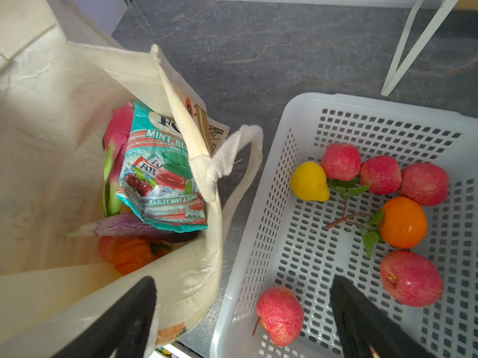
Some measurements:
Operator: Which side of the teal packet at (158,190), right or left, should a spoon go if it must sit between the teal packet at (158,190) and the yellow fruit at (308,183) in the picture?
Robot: right
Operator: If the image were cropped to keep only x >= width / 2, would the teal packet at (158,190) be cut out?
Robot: yes
